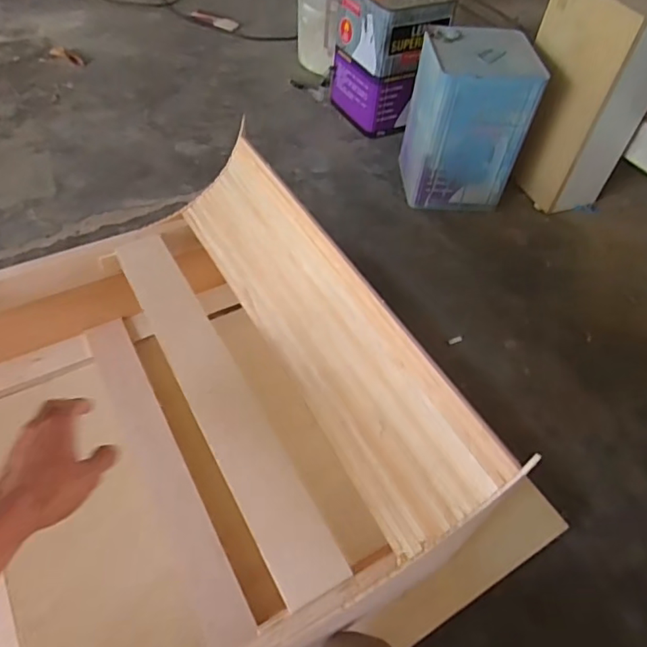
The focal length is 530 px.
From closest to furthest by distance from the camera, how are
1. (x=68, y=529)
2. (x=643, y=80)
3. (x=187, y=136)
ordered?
(x=68, y=529) → (x=643, y=80) → (x=187, y=136)

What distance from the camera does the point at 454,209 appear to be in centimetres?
134.9

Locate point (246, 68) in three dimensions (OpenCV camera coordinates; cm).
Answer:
(-25.5, -84.0, 175.2)

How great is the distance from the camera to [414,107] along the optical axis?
1308 mm

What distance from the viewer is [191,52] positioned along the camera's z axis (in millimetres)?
1820

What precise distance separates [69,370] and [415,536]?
0.670m

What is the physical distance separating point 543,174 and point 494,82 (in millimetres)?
321

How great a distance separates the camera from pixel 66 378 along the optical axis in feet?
3.044

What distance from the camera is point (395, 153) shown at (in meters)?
1.490

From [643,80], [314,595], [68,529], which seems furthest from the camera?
[643,80]

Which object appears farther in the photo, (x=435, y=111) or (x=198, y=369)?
(x=435, y=111)

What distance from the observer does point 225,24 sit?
6.375 feet

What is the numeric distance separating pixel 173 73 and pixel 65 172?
0.605 metres

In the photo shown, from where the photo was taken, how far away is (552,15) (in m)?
1.186

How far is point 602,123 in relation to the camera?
45.26 inches

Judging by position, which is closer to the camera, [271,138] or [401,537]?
[401,537]

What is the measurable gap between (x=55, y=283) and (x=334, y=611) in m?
0.635

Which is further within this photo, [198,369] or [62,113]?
[62,113]

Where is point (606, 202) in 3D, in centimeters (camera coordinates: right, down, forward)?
(71.6, -30.5, 134.7)

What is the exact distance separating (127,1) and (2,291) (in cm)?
174.5

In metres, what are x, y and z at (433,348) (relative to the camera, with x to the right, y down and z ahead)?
(0.230, 0.053, 1.113)

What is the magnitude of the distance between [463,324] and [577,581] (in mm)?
497

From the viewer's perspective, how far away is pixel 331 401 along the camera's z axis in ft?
2.190
